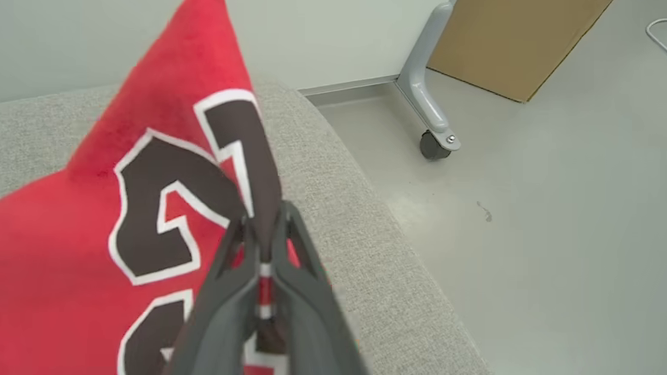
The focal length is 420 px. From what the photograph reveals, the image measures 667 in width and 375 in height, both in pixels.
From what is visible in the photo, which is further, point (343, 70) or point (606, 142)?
point (606, 142)

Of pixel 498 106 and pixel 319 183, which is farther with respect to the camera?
pixel 498 106

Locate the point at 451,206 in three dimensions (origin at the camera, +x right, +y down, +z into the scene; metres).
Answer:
(0.208, 0.034, 0.823)

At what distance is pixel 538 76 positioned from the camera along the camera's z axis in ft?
3.486

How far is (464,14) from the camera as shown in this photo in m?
0.969

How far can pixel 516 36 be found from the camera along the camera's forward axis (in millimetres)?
992

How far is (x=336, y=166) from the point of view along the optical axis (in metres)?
0.347

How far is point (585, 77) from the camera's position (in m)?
1.209

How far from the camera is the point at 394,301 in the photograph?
28.8 centimetres

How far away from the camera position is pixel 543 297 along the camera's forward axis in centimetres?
75.7

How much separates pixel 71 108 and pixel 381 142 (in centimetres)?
64.9

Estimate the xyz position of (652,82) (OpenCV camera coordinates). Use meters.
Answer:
(0.853, -0.286, 1.286)

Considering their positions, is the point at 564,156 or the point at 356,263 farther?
the point at 564,156

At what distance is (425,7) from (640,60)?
866mm

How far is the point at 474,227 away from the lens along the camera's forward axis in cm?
80.6

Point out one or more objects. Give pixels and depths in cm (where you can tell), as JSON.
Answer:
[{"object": "wheeled frame leg", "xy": [429, 106]}, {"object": "garment", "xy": [45, 302]}, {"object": "pale floor", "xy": [599, 260], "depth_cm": 84.1}]

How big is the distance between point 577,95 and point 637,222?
1.215ft

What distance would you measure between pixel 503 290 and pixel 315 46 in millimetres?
514
